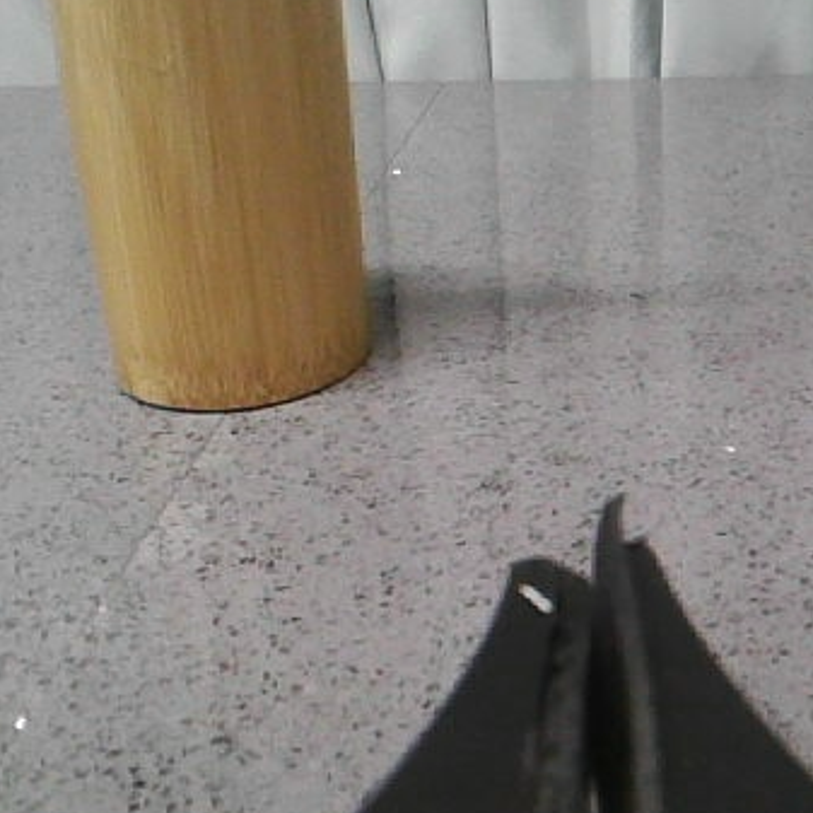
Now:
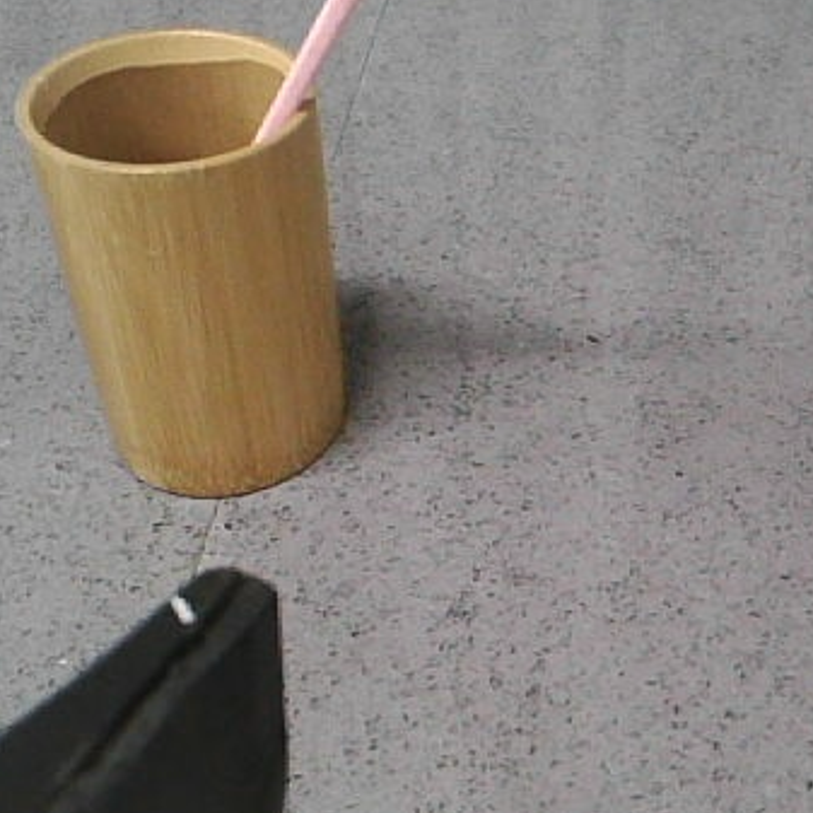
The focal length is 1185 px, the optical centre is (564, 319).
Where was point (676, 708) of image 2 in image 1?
[753, 551]
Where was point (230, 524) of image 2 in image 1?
[236, 431]
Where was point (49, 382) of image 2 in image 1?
[55, 343]
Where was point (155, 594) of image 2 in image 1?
[147, 485]
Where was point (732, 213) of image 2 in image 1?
[778, 215]
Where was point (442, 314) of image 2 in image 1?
[475, 285]
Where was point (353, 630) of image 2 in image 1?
[369, 503]
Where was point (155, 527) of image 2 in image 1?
[153, 435]
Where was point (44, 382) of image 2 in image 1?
[50, 343]
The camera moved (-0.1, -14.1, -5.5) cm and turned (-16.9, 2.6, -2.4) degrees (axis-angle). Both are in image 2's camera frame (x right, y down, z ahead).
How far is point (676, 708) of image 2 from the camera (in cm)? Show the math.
Match in image 1: (753, 551)
Lens distortion: small
Corrected for the turn = (753, 551) rotated by (16.9, -2.6, 2.4) degrees = (693, 204)
Parallax in y = 204 - 708 = -504 px
Pixels from centre = 204 - 319 = -115 px
Depth = (focal length * move down - pixels from centre * move ahead) / parallax = (1185 * (-14.1) - (-115) * (-5.5)) / (-504) = (-16708.5 - 632.5) / (-504) = -17341 / (-504) = 34.4 cm
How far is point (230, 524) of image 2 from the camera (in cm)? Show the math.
Match in image 1: (236, 431)
Lens distortion: small
Corrected for the turn = (236, 431) rotated by (16.9, -2.6, 2.4) degrees = (173, 61)
Parallax in y = 61 - 524 = -463 px
Pixels from centre = 61 - 319 = -258 px
Depth = (focal length * move down - pixels from centre * move ahead) / parallax = (1185 * (-14.1) - (-258) * (-5.5)) / (-463) = (-16708.5 - 1419) / (-463) = -18127.5 / (-463) = 39.2 cm
